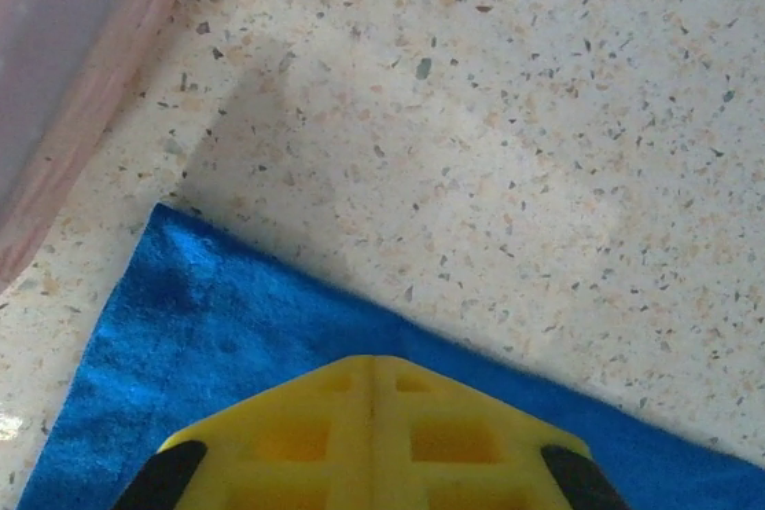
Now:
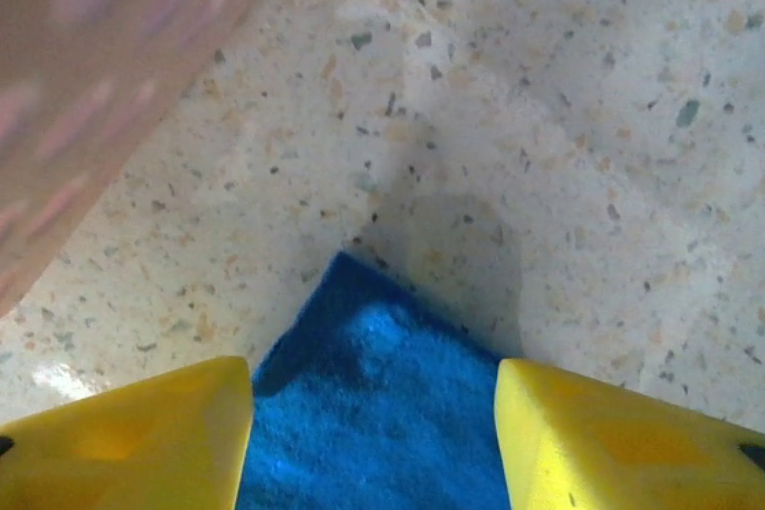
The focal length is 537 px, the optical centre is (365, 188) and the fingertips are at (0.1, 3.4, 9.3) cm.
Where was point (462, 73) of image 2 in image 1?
[239, 52]
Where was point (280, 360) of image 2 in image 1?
[119, 300]
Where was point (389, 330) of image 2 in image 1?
[206, 260]
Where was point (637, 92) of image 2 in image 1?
[381, 56]
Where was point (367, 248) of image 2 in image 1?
[182, 200]
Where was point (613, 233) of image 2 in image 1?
[381, 167]
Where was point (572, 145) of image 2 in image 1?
[336, 101]
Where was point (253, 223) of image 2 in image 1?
[81, 189]
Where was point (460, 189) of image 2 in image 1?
[252, 144]
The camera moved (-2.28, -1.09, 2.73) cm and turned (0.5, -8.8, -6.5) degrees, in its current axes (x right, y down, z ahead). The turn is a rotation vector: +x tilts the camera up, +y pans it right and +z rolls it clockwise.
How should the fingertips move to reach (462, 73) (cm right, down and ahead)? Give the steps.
Same point in image 1: (239, 52)
Lens distortion: small
With the camera's turn undone = (239, 52) rotated by (-0.5, 8.8, 6.5) degrees = (339, 51)
Parallax in x = 339 − 462 = -123 px
Pixels from centre = 339 − 365 = -26 px
Depth = (focal length × move right − pixels from centre × move ahead) / parallax = (537 × (-2.28) − (-26) × 2.73) / (-123) = (-1224.36 − (-70.98)) / (-123) = -1153.38 / (-123) = 9.4 cm
Right of the camera = (x − centre x) × depth / focal length = (462 − 365) × 9.4 / 537 = 1.7 cm
Down from the camera = (y − centre y) × depth / focal length = (73 − 188) × 9.4 / 537 = -2.0 cm
Offset = (right, down, depth) − fingertips = (1.7, -2.0, 9.4) − (0.1, 3.4, 9.3) = (1.6, -5.4, 0.1) cm
Between the fingers? no
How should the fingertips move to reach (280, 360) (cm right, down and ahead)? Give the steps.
Same point in image 1: (119, 300)
Lens distortion: small
With the camera's turn undone = (119, 300) rotated by (-0.5, 8.8, 6.5) degrees = (202, 276)
Parallax in y = 276 − 360 = -84 px
Pixels from centre = 276 − 188 = 88 px
Depth = (focal length × move down − pixels from centre × move ahead) / parallax = (537 × (-1.09) − 88 × 2.73) / (-84) = (-585.33 − 240.24) / (-84) = -825.57 / (-84) = 9.8 cm
Right of the camera = (x − centre x) × depth / focal length = (280 − 365) × 9.8 / 537 = -1.6 cm
Down from the camera = (y − centre y) × depth / focal length = (360 − 188) × 9.8 / 537 = 3.1 cm
Offset = (right, down, depth) − fingertips = (-1.6, 3.1, 9.8) − (0.1, 3.4, 9.3) = (-1.7, -0.3, 0.5) cm
Between the fingers? maybe
